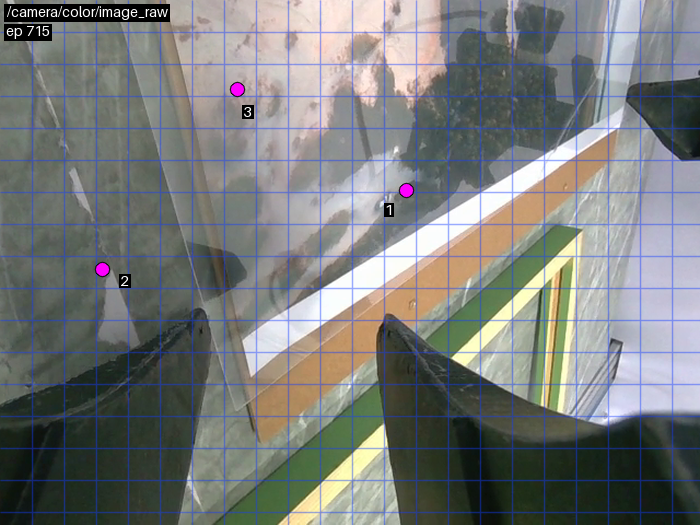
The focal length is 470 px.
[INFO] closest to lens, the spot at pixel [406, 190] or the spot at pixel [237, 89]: The spot at pixel [237, 89].
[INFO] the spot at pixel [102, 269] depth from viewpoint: 0.121 m.
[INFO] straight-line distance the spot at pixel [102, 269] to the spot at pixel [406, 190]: 0.133 m.
